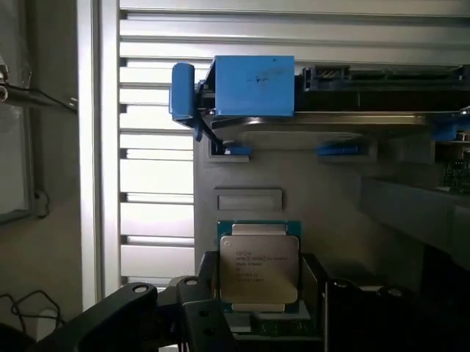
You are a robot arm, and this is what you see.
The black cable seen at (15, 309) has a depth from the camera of 1148 mm.
